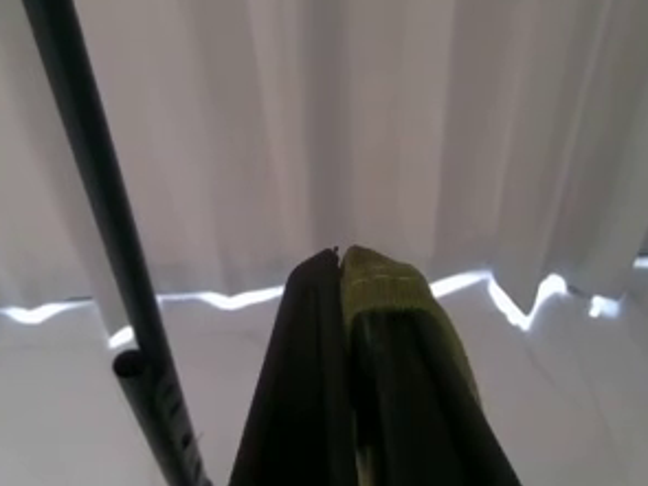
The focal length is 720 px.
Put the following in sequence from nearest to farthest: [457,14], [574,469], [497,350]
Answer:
1. [457,14]
2. [574,469]
3. [497,350]

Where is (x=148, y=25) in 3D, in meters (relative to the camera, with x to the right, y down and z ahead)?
(-0.250, -0.307, 1.028)

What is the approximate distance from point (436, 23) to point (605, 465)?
769mm

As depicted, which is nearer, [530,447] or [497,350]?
[530,447]

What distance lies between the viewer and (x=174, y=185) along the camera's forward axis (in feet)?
4.117

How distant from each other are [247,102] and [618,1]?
54.6 centimetres

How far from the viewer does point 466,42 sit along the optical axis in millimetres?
1075

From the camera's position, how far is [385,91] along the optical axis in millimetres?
1139

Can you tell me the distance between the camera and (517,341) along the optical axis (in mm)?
1379

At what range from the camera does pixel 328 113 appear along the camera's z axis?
1134 mm

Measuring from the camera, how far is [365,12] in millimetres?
1043

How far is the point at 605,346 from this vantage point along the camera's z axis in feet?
4.484

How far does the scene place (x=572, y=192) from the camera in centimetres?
127.0

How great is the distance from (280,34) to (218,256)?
19.22 inches

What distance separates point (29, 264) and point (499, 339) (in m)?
0.923

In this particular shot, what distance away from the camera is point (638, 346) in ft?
4.478

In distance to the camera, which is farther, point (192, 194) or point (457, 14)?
point (192, 194)

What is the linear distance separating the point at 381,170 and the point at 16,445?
32.19 inches

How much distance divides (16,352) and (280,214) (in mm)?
605

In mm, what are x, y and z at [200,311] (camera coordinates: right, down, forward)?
(-250, 141, 1445)

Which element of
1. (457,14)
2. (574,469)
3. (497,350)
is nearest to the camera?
(457,14)

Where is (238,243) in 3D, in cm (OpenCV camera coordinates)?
(-16.1, 0.2, 134.8)
